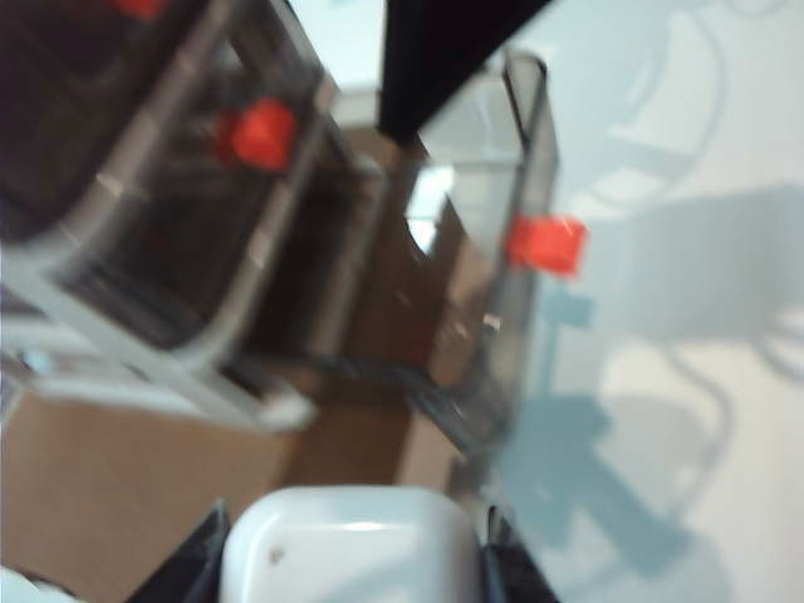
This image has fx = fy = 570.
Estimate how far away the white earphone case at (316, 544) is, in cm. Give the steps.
True size ≈ 3.8 cm
Opposite edges: (225, 544), (478, 544)
Size in pixels = 478 - 225 = 253 px
Distance from the camera = focal length × true size / size in pixels = 570 × 3.8 / 253 = 8.6 cm
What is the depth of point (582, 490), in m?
0.253
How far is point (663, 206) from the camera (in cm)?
31.5
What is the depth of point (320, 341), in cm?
23.1
